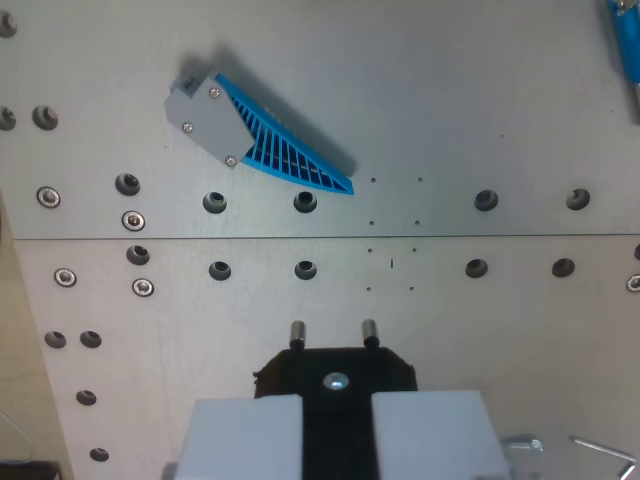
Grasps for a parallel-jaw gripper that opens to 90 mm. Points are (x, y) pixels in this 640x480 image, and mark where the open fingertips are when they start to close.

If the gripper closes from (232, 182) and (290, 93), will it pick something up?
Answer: Yes

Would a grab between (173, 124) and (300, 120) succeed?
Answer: No

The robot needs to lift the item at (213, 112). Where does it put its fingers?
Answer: [[235, 173], [289, 110]]

